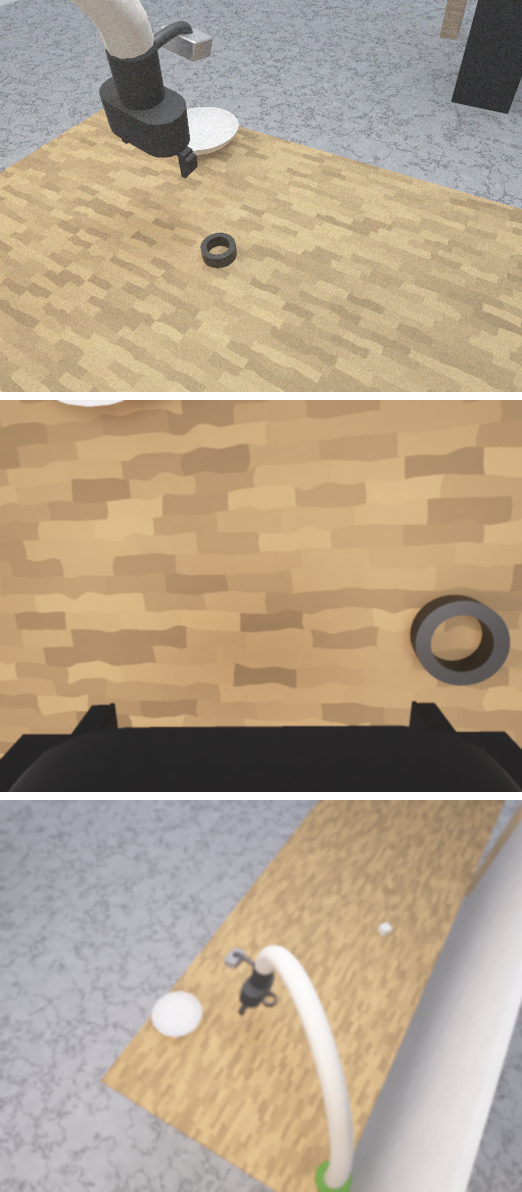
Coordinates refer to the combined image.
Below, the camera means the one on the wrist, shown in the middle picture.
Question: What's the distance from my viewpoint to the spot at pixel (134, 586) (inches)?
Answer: Depth: 10.8 in.

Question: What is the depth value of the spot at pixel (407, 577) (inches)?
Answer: I'd say 9.4 in.

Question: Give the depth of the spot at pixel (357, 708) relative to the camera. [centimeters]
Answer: Somewhere near 26.0 cm.

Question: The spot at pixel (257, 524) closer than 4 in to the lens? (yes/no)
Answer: No

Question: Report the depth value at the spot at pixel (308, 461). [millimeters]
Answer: Maybe 238 mm.

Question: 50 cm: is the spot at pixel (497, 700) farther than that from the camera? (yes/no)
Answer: No

